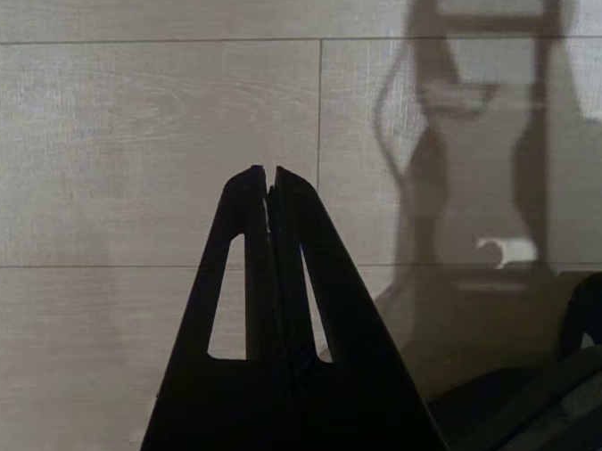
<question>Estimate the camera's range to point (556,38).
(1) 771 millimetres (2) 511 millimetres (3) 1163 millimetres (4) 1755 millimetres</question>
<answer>(2) 511 millimetres</answer>
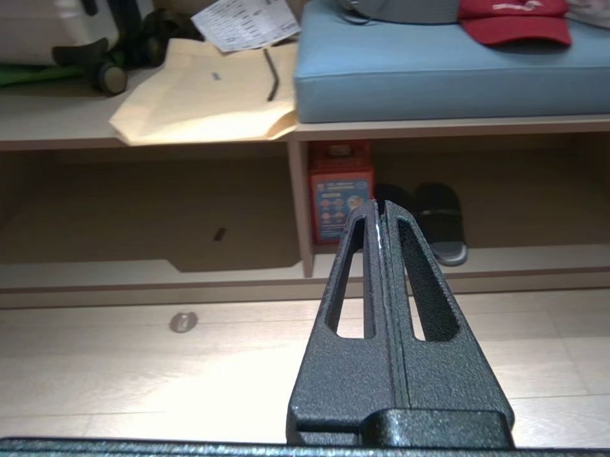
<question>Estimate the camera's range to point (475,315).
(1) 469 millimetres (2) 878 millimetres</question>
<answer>(2) 878 millimetres</answer>
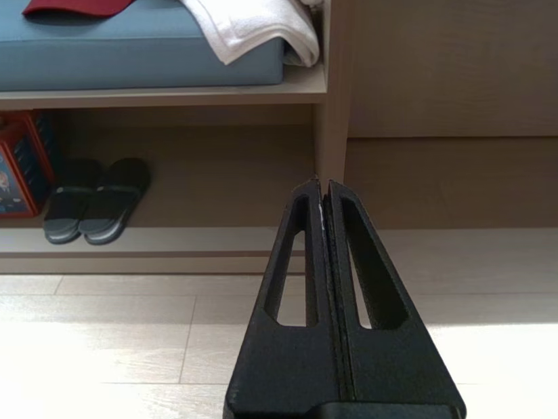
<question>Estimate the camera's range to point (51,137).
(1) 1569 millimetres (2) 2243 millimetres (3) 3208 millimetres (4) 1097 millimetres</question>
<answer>(4) 1097 millimetres</answer>
